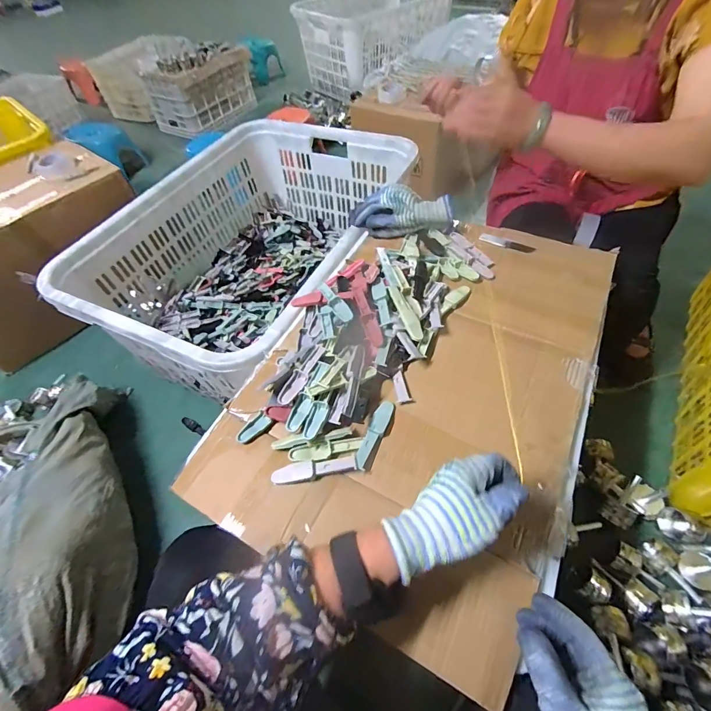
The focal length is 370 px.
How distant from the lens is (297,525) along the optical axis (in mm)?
425

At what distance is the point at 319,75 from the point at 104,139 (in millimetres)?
1265

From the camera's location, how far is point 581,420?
488 mm

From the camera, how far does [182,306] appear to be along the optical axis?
1.042 meters

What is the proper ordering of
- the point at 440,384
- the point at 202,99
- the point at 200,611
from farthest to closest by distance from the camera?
the point at 202,99 → the point at 440,384 → the point at 200,611

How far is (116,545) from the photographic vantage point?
2.335 ft

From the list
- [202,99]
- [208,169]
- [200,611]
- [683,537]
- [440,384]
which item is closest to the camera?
[200,611]

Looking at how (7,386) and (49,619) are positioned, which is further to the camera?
(7,386)

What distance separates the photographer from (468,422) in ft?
1.635

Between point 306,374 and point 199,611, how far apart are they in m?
0.294

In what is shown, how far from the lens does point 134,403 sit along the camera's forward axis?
1.072 m

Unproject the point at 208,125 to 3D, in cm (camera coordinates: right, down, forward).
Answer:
(-84.1, -131.1, 210.0)

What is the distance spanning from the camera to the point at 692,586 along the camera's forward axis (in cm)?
68.5

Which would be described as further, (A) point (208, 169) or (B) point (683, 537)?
(A) point (208, 169)

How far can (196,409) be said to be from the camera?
104.6cm

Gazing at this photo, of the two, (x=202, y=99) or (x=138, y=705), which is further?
(x=202, y=99)

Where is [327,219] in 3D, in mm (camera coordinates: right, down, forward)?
(-99, -476, 1290)

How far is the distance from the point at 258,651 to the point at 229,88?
2.636 metres

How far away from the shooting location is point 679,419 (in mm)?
861

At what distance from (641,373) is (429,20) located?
225.6 cm

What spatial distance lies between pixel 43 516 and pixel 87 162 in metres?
1.028

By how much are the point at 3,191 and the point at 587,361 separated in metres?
1.594

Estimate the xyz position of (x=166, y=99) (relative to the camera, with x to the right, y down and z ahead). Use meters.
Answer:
(-1.006, -1.359, 1.958)
